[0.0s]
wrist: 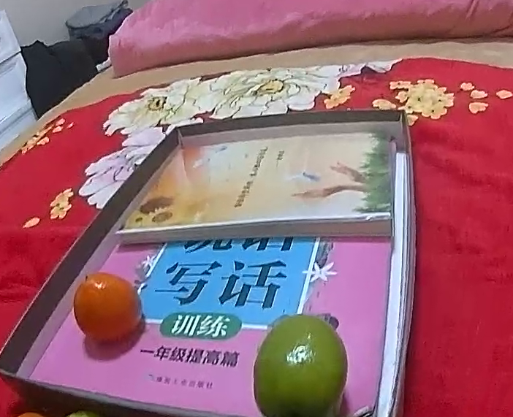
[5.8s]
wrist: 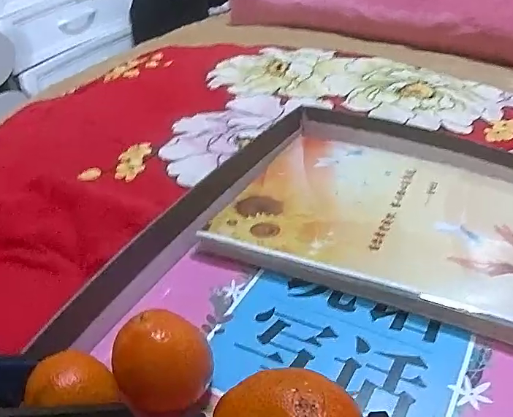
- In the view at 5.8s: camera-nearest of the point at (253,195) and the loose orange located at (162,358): The loose orange located at (162,358)
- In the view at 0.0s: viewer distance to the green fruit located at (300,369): 6.5 inches
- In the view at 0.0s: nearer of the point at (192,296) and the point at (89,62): The point at (192,296)
